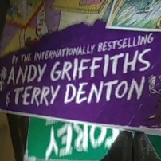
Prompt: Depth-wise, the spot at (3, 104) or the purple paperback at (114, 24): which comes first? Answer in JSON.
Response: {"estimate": "purple paperback at (114, 24)"}

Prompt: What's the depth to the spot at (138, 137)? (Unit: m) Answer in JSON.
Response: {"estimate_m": 0.129}

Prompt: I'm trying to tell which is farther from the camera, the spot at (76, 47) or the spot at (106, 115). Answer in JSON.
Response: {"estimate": "spot at (76, 47)"}

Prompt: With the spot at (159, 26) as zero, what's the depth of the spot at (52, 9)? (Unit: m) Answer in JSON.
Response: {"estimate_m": 0.048}

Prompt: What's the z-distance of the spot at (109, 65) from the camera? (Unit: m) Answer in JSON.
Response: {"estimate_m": 0.144}

